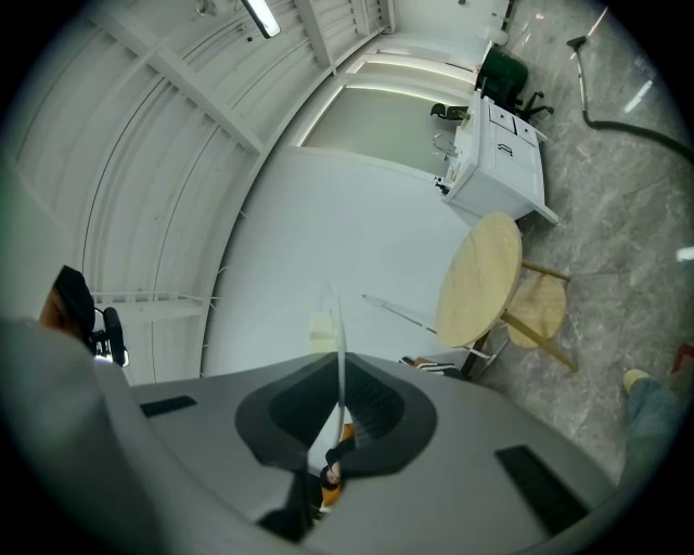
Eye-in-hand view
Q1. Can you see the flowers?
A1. No.

Q2. Who's closer to the camera, the table at x=482, y=275 or pixel x=308, y=243? Answer absent if you can't see it.
A2. table at x=482, y=275

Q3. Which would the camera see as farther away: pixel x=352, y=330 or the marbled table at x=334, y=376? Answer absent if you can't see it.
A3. absent

Q4. Estimate the camera's range to pixel x=408, y=134. (Unit: m)
A4. 1.34

